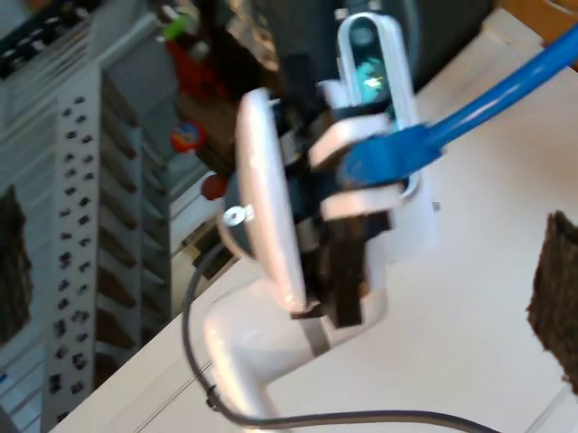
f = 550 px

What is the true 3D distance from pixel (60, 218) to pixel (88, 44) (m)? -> 1.10 m
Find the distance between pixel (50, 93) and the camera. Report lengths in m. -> 3.58 m
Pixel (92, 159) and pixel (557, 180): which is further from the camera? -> Pixel (92, 159)
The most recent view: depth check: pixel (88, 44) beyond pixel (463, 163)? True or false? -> True
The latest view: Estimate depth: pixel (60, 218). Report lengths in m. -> 3.36 m
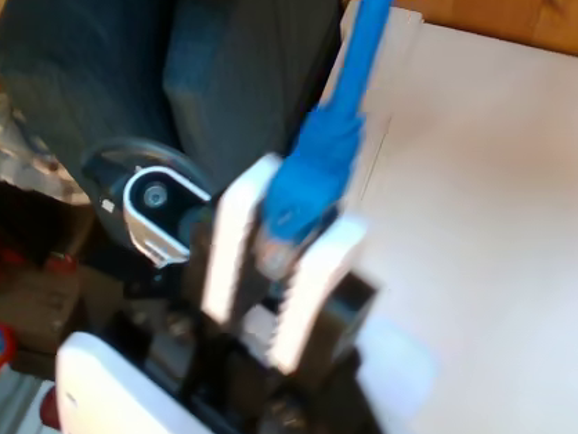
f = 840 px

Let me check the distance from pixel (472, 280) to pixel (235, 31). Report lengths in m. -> 0.72 m
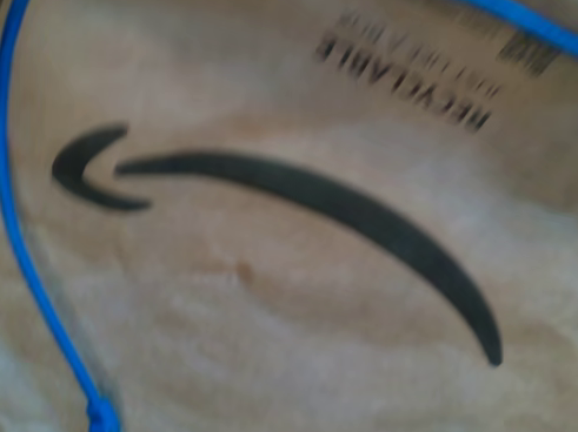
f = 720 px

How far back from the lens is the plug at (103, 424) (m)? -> 0.43 m
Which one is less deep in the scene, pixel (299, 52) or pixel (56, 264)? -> Pixel (299, 52)
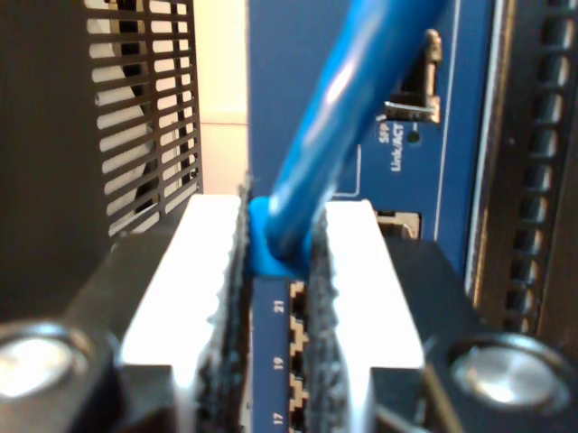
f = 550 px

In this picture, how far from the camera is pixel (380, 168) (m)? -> 0.11 m
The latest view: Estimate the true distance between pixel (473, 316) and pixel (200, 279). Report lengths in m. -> 0.04 m
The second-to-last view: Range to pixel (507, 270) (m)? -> 0.39 m
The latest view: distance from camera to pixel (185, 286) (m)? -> 0.08 m
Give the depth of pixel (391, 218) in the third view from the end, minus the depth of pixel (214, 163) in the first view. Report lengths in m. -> -1.95 m
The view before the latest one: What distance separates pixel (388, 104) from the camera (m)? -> 0.35 m
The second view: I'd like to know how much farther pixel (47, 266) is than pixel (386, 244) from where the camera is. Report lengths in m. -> 1.77 m
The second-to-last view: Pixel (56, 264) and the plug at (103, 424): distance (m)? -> 0.11 m
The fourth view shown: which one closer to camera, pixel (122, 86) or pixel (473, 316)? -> Pixel (473, 316)
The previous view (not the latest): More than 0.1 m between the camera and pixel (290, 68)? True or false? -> True
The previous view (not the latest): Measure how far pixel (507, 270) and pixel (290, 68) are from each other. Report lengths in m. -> 0.16 m
